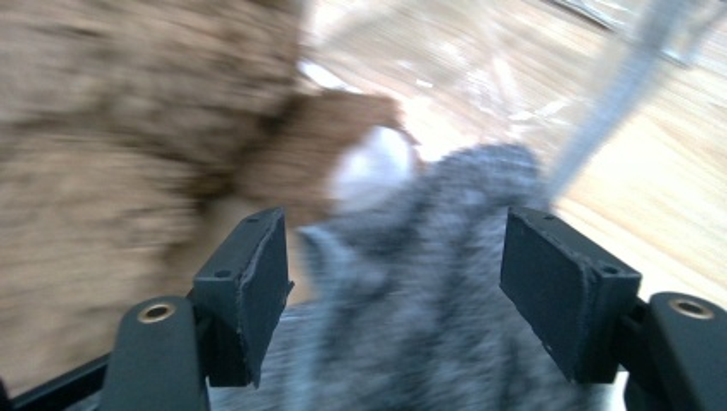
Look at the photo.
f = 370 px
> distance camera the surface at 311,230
Its depth is about 18.8 cm.
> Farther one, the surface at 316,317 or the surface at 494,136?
The surface at 494,136, by depth.
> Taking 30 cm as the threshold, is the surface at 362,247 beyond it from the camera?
no
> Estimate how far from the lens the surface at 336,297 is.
About 17.1 cm from the camera.
